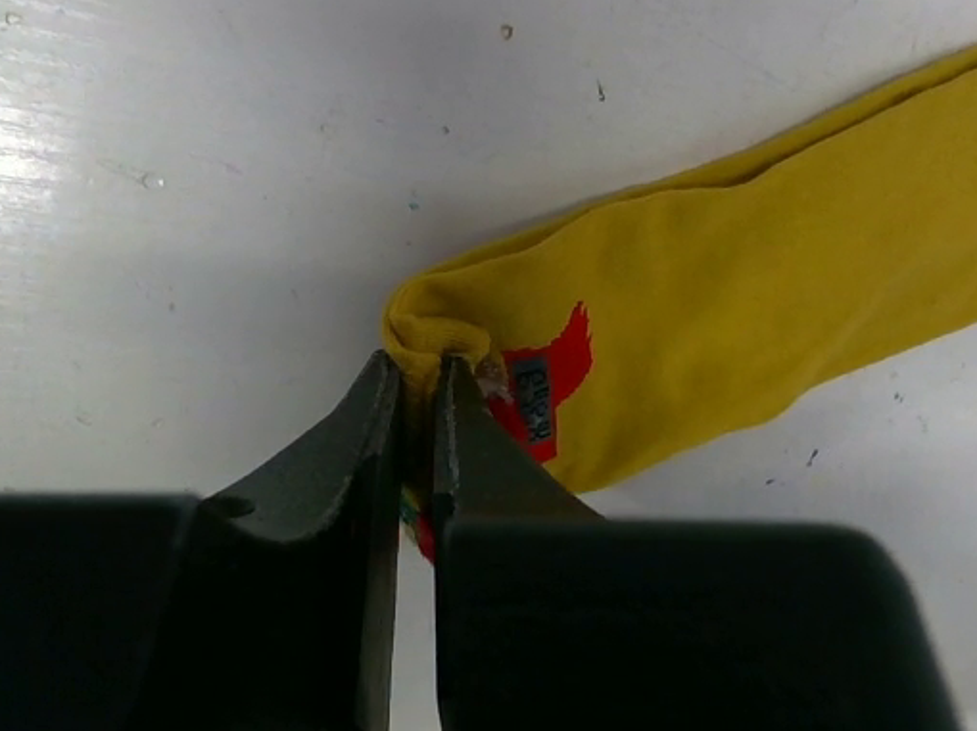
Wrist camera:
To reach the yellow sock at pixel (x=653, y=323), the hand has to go right.
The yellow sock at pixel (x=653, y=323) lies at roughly 187 millimeters from the camera.
